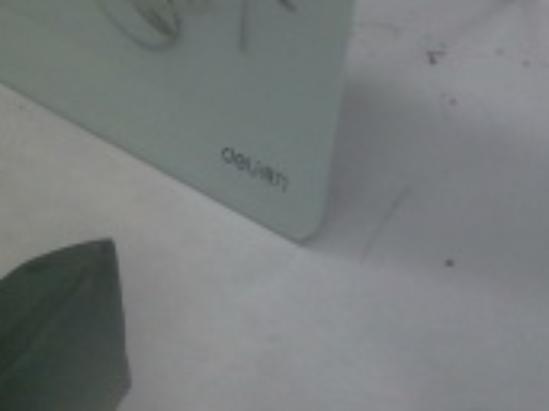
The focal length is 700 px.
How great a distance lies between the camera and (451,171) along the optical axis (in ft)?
0.60

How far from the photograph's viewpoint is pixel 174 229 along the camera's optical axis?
0.18m

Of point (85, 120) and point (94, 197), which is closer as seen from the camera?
point (94, 197)

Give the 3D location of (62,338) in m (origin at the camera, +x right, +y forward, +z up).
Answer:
(-0.020, 0.069, -0.013)

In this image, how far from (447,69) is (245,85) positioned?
0.08 m

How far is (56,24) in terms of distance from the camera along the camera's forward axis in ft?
0.71

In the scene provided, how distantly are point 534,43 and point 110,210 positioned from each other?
0.14 m

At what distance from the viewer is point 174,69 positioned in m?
0.18

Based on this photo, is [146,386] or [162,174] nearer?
[146,386]

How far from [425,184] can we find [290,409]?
7.2cm

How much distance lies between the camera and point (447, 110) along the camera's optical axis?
20.2cm

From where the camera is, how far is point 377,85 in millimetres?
217

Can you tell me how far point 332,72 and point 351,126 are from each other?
0.05 metres

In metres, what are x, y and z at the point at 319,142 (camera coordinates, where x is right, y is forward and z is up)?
(0.011, 0.159, 0.014)

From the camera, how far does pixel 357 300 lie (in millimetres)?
157

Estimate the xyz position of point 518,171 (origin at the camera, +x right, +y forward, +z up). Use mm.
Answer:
(65, 180, 9)

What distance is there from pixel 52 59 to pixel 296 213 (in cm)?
10.0

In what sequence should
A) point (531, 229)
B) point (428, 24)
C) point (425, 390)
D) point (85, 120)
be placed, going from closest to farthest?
point (425, 390) → point (531, 229) → point (85, 120) → point (428, 24)

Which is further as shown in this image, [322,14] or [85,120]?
[85,120]

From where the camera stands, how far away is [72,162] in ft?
0.69

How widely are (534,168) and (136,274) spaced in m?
0.10

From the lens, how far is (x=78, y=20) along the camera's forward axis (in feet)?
0.68

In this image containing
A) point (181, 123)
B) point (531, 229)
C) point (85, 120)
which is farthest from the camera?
point (85, 120)
